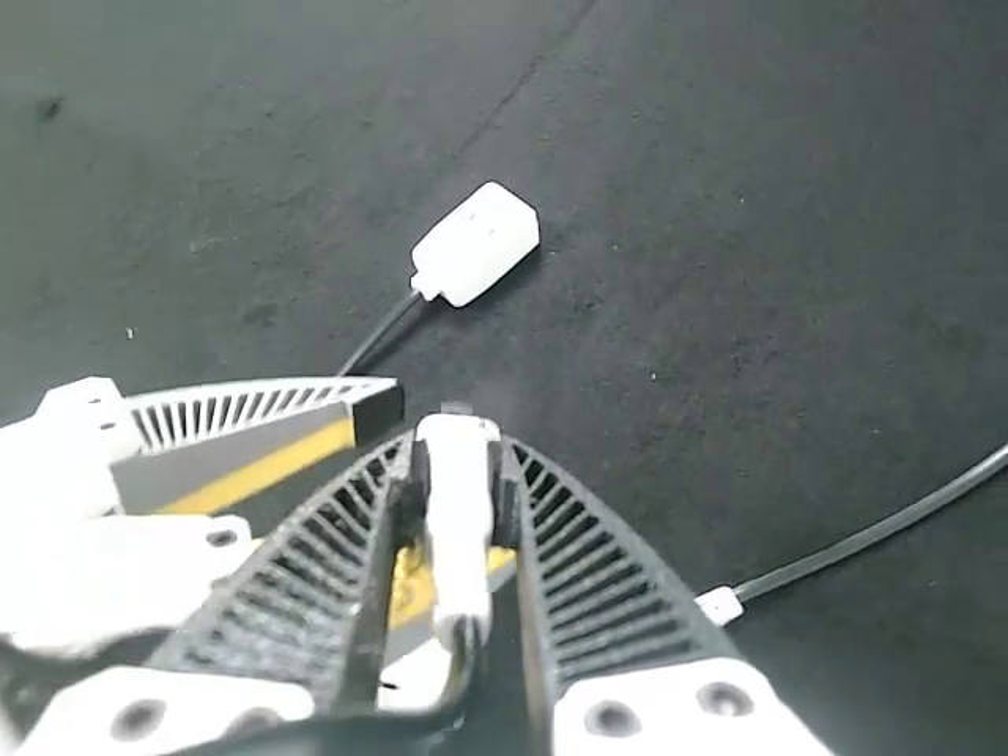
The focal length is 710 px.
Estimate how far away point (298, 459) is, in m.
0.17
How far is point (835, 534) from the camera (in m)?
0.23
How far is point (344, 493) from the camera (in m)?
0.11
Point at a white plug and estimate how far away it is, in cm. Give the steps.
Position in the image: (484, 237)
Edge pixels: (420, 292), (525, 201)
Size in the image = √((525 - 420)² + (292 - 201)²) = 139 px
Real size ≈ 5.6 cm
Distance = focal length × real size / size in the image = 710 × 5.6 / 139 = 28.6 cm
